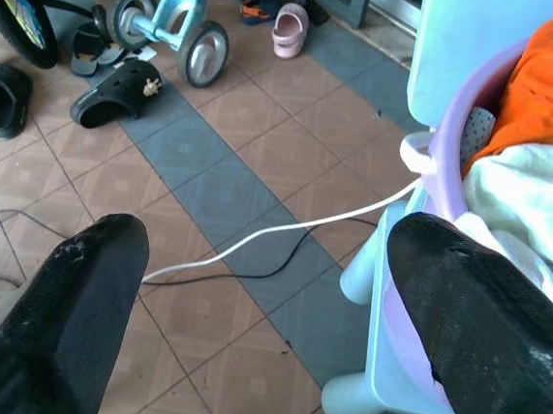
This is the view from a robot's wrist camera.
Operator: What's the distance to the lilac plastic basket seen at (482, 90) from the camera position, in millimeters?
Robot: 283
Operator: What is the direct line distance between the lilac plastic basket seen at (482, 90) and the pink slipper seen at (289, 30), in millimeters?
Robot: 969
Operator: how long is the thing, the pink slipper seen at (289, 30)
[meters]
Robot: 0.160
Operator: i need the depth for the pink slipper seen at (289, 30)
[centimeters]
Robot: 114.6
